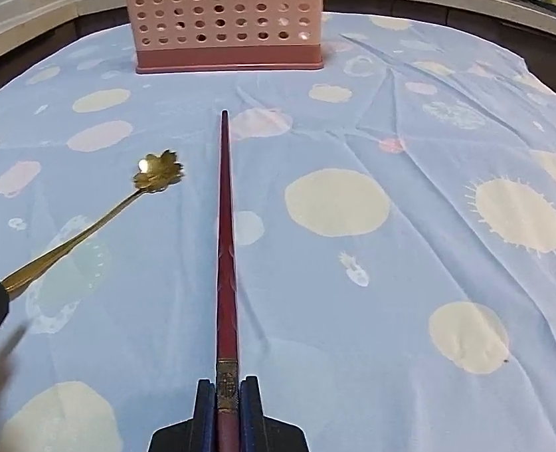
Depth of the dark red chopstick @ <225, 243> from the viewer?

I'd say 172 millimeters.

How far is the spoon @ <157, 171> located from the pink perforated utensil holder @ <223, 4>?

~208 millimeters

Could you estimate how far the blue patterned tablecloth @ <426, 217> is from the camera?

It's 195 millimeters away.

